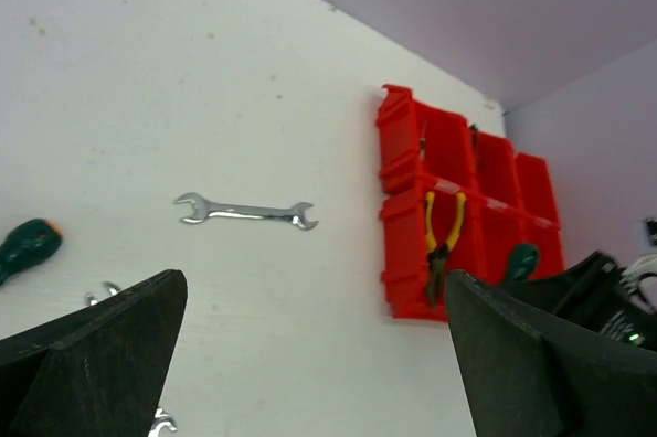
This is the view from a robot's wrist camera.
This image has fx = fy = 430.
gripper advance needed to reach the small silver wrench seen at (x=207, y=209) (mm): 225
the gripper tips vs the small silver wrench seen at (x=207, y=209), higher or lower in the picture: lower
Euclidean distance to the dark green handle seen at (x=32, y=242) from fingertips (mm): 288
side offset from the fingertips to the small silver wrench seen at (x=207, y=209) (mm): left: 124
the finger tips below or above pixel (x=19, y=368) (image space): above
